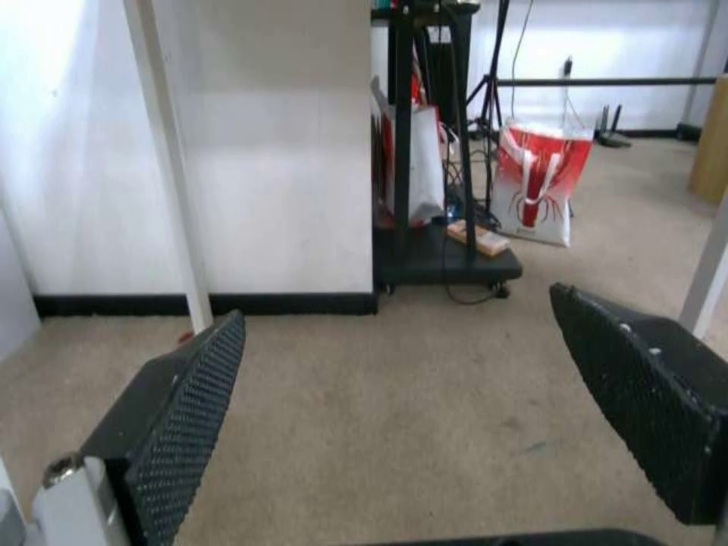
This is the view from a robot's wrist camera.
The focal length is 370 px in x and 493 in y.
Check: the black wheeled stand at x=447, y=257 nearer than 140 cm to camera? Yes
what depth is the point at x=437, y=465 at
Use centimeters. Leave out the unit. 62.4
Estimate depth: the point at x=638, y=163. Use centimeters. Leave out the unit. 226.8
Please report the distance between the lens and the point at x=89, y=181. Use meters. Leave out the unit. 0.854
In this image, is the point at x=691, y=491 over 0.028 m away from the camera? Yes
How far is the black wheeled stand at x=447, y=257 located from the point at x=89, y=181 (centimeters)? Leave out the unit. 91.0
